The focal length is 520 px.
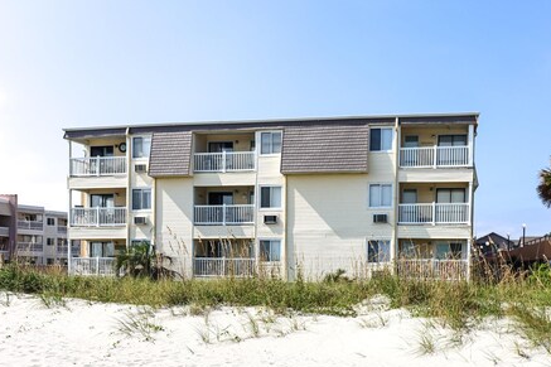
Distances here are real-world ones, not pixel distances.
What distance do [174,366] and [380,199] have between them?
72.4 ft

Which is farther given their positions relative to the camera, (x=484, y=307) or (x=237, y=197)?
(x=237, y=197)

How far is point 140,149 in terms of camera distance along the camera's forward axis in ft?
103

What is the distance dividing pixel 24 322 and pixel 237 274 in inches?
202

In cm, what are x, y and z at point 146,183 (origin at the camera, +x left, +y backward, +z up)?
(786, -3105, 0)

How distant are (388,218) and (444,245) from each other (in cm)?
327

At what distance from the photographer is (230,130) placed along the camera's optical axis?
99.0ft

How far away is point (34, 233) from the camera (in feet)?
235

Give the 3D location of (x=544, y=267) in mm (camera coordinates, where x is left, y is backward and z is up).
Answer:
(-6153, -12183, -1942)

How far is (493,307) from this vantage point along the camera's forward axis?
9658 mm

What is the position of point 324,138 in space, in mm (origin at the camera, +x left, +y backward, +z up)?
(-2710, -28855, 2523)

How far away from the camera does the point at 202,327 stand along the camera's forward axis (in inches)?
394

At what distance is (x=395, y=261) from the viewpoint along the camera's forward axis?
40.4ft

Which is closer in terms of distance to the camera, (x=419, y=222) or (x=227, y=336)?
(x=227, y=336)

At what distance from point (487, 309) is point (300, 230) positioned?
1977 centimetres

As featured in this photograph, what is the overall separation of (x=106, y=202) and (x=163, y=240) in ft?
18.4

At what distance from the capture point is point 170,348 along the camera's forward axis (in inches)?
349

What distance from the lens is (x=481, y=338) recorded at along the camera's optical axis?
8.70 metres

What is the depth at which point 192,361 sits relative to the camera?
322 inches

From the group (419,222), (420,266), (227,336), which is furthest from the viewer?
(419,222)

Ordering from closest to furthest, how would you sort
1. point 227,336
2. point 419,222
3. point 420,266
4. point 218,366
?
point 218,366 < point 227,336 < point 420,266 < point 419,222

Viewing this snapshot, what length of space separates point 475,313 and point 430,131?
21452 mm

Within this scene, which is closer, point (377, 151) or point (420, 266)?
point (420, 266)
